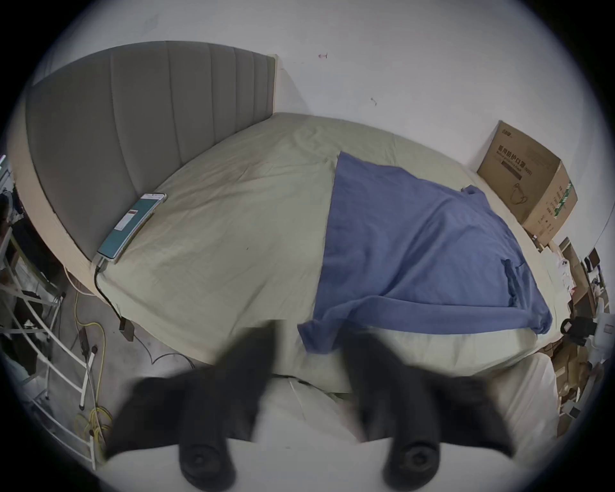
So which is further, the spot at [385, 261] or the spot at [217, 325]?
spot at [385, 261]
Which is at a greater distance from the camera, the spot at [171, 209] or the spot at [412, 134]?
spot at [412, 134]
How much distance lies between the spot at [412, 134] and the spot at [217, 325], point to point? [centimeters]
129.2
